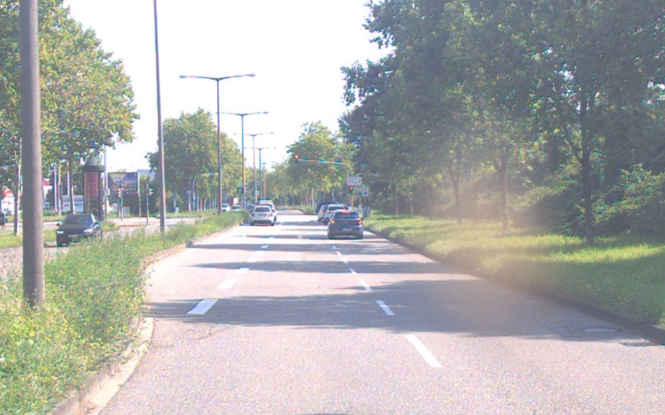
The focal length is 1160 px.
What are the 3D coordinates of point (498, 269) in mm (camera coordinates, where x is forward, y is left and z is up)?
(27243, -3878, -1372)

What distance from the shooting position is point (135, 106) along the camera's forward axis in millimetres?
75724

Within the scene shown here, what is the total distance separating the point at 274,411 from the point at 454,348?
15.0 ft

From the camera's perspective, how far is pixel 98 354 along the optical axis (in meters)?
9.68

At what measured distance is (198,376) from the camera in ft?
34.7

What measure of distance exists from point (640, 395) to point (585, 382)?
0.80 metres

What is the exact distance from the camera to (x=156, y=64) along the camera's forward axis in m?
46.9

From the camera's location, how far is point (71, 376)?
28.4ft

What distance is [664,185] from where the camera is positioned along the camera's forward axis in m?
37.4

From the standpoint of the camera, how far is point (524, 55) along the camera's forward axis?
3752 centimetres

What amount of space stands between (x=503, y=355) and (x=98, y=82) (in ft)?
206

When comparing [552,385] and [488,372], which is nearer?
[552,385]

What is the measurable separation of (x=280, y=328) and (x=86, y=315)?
4.55 m

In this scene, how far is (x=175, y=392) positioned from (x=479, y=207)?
61.4 metres

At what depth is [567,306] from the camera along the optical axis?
1889 cm

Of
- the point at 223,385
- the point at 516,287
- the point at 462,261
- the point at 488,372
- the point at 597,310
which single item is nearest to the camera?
the point at 223,385

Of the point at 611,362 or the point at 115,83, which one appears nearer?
the point at 611,362

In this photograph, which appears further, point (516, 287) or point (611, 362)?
point (516, 287)

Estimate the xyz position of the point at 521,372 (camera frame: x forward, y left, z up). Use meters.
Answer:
(11.08, -1.80, -1.50)

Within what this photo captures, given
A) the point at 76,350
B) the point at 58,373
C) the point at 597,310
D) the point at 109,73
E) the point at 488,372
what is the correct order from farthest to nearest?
1. the point at 109,73
2. the point at 597,310
3. the point at 488,372
4. the point at 76,350
5. the point at 58,373

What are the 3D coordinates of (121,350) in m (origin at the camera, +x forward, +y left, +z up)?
(10.67, 1.92, -1.25)

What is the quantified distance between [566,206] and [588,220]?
9.37 meters

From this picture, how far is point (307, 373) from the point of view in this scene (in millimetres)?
10785
